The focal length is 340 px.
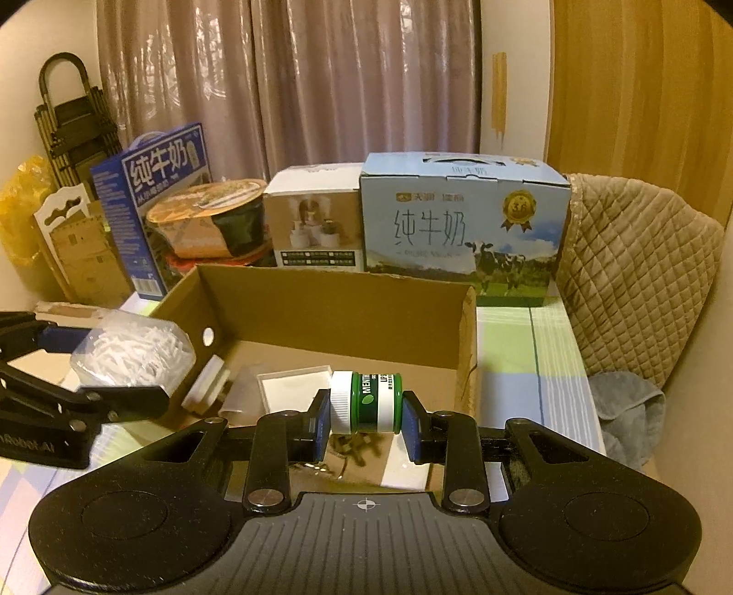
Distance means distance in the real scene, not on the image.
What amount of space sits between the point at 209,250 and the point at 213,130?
121.4cm

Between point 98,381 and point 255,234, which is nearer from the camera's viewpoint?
point 98,381

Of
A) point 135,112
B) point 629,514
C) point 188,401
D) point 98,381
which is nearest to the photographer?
point 629,514

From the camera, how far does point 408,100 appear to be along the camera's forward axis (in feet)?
3.584

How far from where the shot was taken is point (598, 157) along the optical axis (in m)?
0.435

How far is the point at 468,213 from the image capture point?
404 mm

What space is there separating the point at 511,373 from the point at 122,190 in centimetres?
62.7

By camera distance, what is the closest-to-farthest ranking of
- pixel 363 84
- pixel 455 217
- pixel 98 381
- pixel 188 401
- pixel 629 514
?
pixel 629 514, pixel 98 381, pixel 188 401, pixel 455 217, pixel 363 84

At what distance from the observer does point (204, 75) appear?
1.121 meters

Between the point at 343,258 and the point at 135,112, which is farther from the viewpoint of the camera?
the point at 135,112

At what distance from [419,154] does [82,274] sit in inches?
51.76

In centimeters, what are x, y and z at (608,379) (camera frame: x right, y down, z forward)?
(51.1, 13.3, 58.6)

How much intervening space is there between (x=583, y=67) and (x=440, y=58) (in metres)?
0.891

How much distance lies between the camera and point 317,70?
1103mm

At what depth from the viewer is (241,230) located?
459 mm

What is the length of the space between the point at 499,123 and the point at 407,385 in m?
0.731

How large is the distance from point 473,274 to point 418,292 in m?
0.156

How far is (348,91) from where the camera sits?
114.5cm

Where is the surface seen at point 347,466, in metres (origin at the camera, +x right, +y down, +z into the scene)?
(-0.020, 0.151, 0.323)

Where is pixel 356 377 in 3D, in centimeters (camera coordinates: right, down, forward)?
(-0.4, 2.5, 14.1)

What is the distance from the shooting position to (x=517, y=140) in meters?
0.627

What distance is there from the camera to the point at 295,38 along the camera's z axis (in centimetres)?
97.9
